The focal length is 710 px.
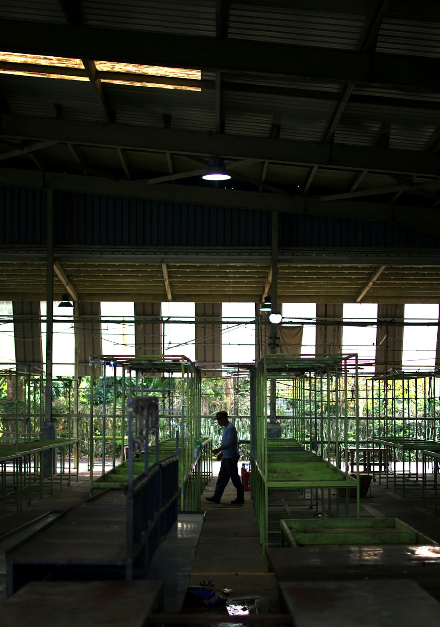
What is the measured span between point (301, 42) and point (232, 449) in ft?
27.1

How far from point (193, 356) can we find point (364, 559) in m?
19.2

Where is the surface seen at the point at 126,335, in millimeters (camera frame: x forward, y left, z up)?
(23750, 3124, -724)

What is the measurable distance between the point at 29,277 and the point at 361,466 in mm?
11886

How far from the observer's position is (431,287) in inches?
887

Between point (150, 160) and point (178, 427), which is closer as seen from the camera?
point (178, 427)

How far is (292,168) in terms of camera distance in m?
17.2

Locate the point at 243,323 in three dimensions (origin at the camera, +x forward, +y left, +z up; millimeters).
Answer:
(21516, -702, -294)

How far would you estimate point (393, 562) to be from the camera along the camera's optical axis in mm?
4871

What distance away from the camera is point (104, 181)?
1873cm

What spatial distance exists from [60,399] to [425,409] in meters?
15.3

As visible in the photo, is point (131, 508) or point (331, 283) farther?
point (331, 283)

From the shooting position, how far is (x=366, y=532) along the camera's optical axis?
6.62 m

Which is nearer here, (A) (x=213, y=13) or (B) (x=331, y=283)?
(A) (x=213, y=13)

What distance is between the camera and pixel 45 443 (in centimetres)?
1573

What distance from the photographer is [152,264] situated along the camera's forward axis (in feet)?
68.0

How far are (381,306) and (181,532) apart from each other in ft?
60.5

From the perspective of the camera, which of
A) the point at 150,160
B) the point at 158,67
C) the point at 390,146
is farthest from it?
the point at 150,160

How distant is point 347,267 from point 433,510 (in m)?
8.70

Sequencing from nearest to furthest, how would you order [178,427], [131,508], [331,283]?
[131,508], [178,427], [331,283]

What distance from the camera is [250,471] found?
60.3ft

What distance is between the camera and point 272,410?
19.0m

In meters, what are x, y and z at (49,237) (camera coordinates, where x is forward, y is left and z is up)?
(18.91, 4.54, 2.02)
